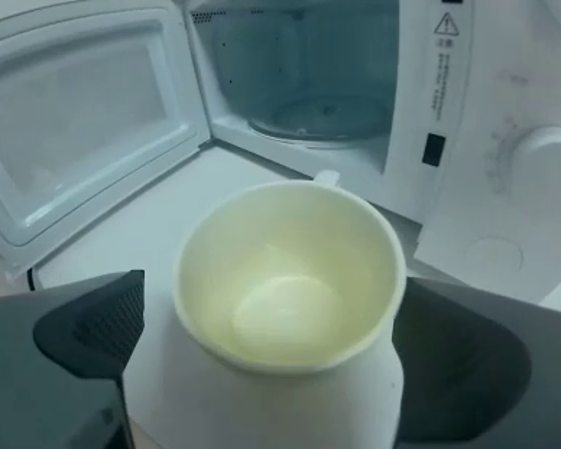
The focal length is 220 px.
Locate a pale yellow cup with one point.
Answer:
(291, 272)

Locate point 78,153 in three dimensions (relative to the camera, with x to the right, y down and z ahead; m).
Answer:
(-0.235, -0.070, 0.186)

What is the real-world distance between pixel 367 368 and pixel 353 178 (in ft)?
0.500

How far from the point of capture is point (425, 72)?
0.322 ft

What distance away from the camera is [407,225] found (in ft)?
0.624

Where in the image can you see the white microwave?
(499,28)

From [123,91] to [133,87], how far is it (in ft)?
0.050

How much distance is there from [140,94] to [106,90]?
47 millimetres

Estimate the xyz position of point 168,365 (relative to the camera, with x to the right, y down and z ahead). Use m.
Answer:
(-0.071, 0.097, 0.128)

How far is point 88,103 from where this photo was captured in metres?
0.171

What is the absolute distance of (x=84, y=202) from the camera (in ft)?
0.680

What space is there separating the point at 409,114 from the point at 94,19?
1.086 ft

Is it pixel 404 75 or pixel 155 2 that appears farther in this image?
pixel 155 2

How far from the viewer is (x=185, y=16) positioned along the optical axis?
0.203 meters

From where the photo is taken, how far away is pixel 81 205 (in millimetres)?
205

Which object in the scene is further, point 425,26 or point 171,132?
point 171,132

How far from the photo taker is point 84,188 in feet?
0.660

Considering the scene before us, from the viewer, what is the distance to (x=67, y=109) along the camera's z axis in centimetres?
15.4
